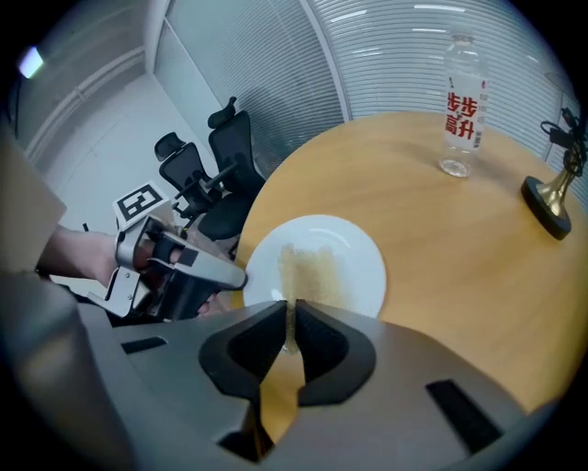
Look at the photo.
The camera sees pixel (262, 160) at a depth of 53.7 in.
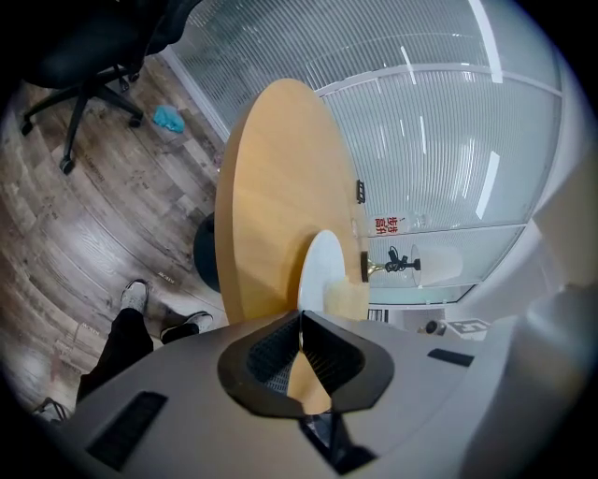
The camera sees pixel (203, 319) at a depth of 24.2 in.
